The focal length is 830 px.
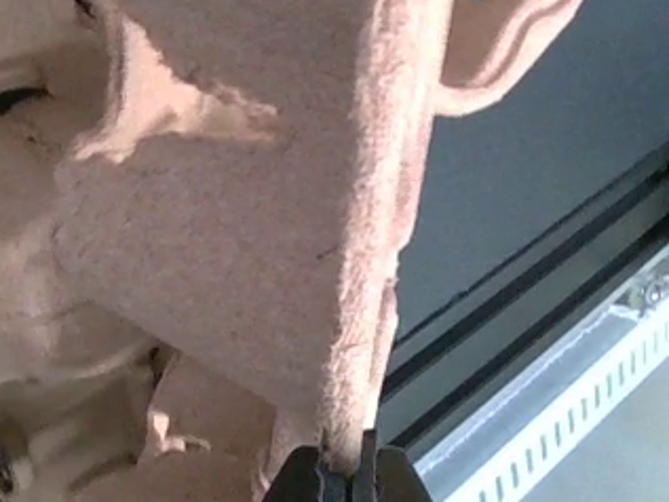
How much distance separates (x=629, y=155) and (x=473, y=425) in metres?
0.147

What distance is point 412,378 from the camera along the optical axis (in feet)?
1.073

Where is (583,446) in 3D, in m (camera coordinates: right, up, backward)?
(0.129, -0.100, -0.433)

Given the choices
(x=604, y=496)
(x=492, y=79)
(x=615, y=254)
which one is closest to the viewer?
(x=492, y=79)

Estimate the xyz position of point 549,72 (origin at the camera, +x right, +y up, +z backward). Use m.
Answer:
(0.087, 0.072, -0.330)

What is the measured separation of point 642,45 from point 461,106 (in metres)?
0.177

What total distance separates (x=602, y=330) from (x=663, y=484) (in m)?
0.170

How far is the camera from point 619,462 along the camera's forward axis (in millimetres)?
468

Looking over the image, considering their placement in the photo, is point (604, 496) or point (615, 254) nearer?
point (615, 254)

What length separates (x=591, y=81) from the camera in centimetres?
35.2

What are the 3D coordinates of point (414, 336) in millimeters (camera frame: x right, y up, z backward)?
(31, -32, -321)

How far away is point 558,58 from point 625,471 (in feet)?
0.860

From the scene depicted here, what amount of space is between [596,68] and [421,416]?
0.540ft

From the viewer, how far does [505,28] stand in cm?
24.5

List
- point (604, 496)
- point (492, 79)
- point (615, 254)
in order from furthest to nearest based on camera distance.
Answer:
point (604, 496)
point (615, 254)
point (492, 79)

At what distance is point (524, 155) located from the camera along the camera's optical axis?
13.18 inches

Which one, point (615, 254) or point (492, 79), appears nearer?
point (492, 79)

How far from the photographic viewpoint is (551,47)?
1.070 ft

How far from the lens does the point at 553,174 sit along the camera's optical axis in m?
0.352

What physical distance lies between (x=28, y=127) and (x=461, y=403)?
23.5 cm

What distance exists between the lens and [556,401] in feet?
1.313

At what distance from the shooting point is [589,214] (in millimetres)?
379
